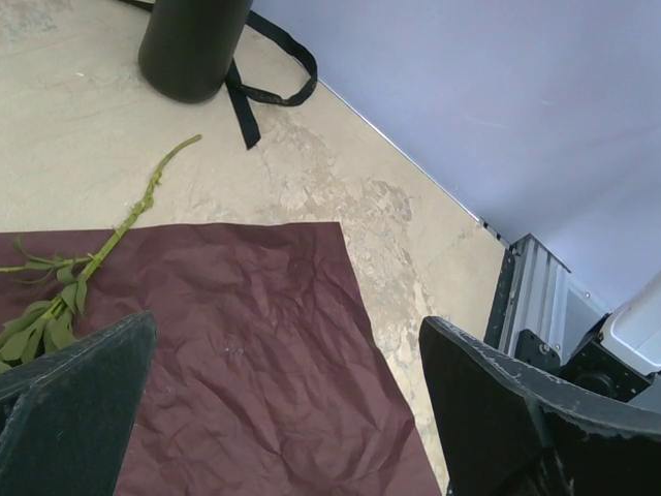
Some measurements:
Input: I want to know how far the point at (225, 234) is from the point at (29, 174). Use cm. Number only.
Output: 18.0
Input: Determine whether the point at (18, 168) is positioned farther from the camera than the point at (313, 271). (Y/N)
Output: N
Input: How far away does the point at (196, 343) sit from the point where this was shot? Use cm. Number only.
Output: 38.2
